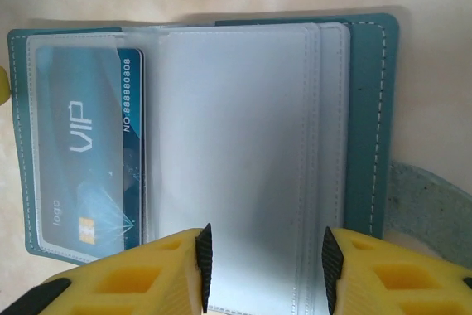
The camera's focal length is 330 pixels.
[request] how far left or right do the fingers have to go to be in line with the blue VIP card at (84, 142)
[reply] It's 7.2 centimetres left.
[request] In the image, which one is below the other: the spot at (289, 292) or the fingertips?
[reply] The spot at (289, 292) appears below the fingertips in the image.
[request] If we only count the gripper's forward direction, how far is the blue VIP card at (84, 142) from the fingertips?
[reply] 4.3 centimetres along the approach axis.
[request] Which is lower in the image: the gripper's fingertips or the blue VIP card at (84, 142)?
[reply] The gripper's fingertips are lower in the image.
